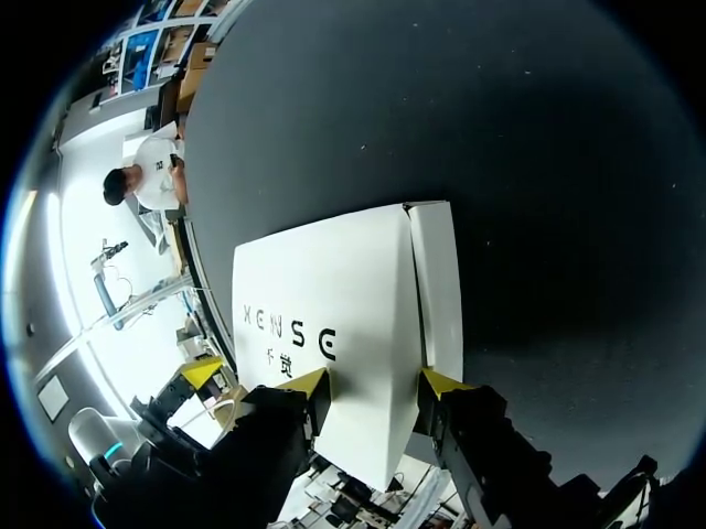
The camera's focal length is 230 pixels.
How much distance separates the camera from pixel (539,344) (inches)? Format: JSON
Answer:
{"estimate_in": 4.0}
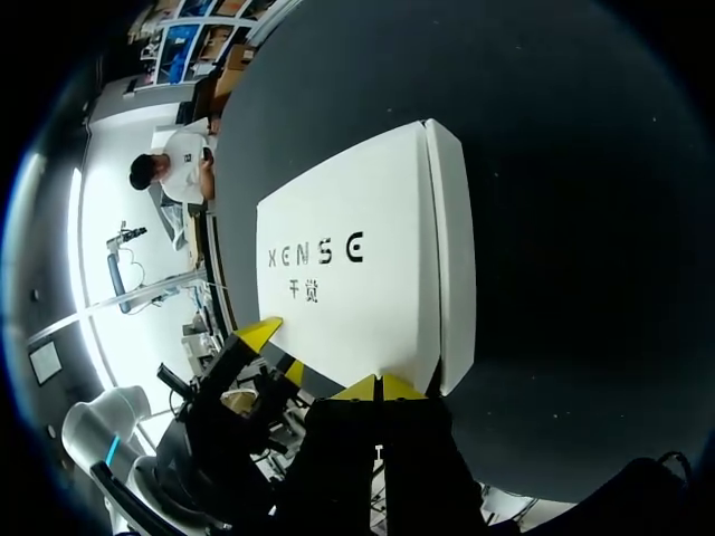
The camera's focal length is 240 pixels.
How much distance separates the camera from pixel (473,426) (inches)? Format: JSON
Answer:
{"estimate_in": 6.0}
